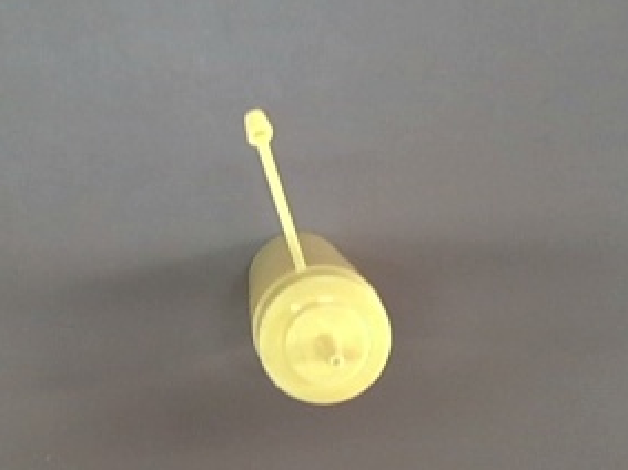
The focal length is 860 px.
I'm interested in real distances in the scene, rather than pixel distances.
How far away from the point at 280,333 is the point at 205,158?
188 millimetres

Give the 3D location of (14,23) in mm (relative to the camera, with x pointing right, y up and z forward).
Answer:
(-184, 130, 518)

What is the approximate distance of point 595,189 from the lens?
22.31 inches

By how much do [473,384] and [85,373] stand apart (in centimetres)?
25.5

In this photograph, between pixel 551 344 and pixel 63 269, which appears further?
pixel 551 344

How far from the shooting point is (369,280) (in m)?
0.559

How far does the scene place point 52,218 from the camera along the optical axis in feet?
1.747

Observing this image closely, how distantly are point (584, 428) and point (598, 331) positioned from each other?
6.7cm

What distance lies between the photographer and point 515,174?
56.0 centimetres

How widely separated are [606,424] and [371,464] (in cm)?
15.8

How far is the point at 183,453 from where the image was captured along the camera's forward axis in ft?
1.837

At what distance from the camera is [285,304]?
1.271 ft

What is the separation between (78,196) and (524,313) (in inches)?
11.66

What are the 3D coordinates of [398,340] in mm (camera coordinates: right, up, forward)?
(54, -69, 565)

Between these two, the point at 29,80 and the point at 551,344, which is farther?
the point at 551,344

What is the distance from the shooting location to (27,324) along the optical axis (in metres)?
0.539

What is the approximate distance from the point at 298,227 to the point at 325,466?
6.39 inches

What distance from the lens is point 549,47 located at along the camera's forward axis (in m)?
0.553

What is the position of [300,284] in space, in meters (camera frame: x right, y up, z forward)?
(-0.007, -0.023, 0.393)

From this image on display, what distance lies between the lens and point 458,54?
0.548m
